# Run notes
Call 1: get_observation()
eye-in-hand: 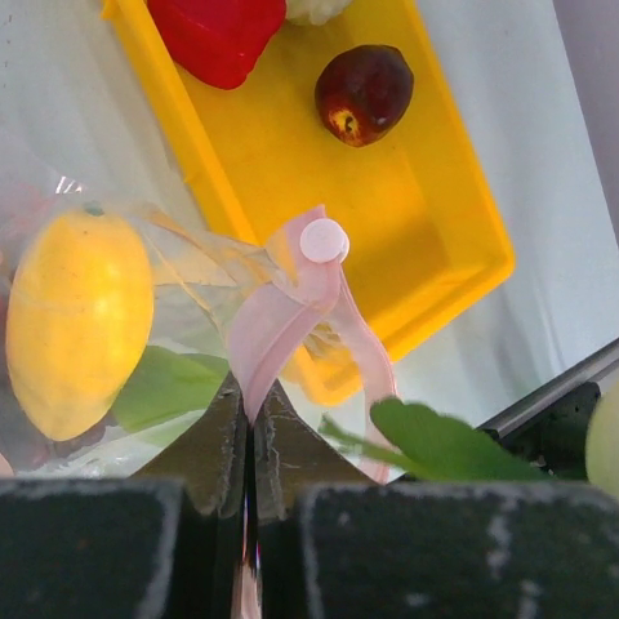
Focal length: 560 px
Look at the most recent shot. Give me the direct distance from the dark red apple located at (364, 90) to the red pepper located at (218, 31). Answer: Measured in 3D, the distance from the dark red apple located at (364, 90) to the red pepper located at (218, 31) is 4.8 in.
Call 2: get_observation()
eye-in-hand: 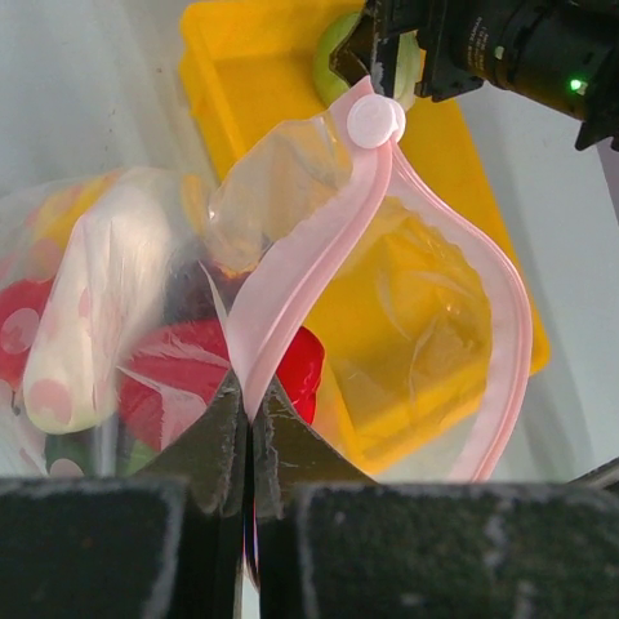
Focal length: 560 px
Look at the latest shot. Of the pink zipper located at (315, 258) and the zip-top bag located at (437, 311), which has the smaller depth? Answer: Between the pink zipper located at (315, 258) and the zip-top bag located at (437, 311), the one that comes first in depth is the pink zipper.
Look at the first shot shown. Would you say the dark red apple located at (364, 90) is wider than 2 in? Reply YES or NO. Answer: YES
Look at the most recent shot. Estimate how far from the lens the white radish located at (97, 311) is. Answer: Looking through the camera, the white radish located at (97, 311) is about 10.1 in away.
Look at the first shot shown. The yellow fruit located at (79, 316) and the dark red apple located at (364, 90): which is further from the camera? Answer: When the yellow fruit located at (79, 316) and the dark red apple located at (364, 90) are compared by camera distance, the farther is the dark red apple.
